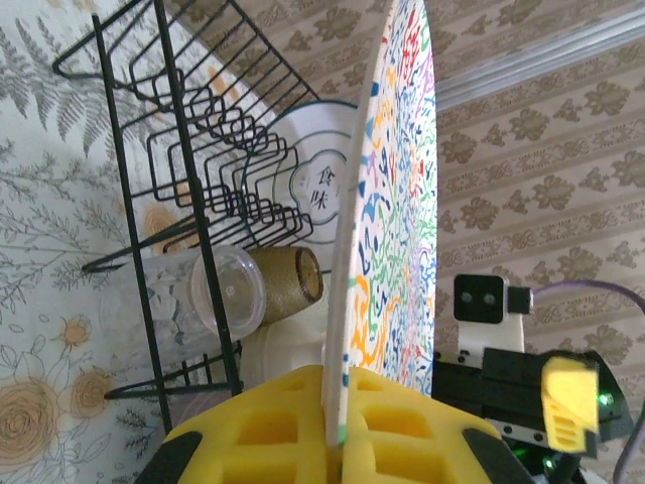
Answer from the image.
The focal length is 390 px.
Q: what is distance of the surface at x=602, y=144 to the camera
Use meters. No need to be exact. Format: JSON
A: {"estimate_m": 0.71}
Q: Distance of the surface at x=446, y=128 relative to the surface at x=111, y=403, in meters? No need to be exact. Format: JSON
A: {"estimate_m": 0.76}
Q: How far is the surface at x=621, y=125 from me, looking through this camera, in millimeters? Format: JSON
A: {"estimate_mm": 703}
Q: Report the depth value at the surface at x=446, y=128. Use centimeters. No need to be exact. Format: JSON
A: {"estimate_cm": 81}
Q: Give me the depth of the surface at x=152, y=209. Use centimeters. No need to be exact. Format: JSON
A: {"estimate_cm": 33}
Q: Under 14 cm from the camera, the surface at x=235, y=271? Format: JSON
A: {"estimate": false}
